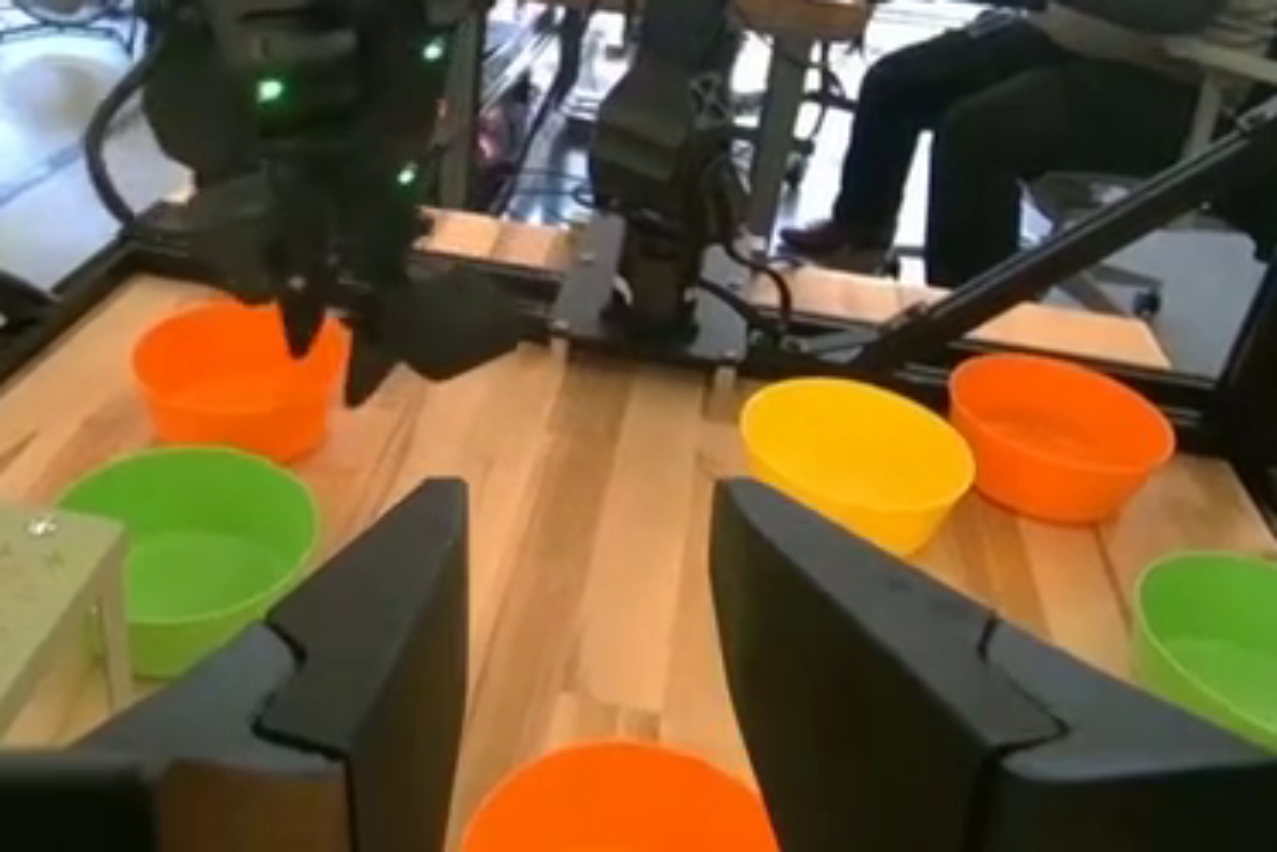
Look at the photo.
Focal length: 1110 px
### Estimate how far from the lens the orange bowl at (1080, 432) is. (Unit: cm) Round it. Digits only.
66

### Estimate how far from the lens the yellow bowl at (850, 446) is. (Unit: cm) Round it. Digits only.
64

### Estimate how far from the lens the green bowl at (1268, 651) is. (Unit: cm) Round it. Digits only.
52

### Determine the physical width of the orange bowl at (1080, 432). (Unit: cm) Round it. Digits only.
12

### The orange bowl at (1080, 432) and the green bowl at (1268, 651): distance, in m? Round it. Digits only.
0.17

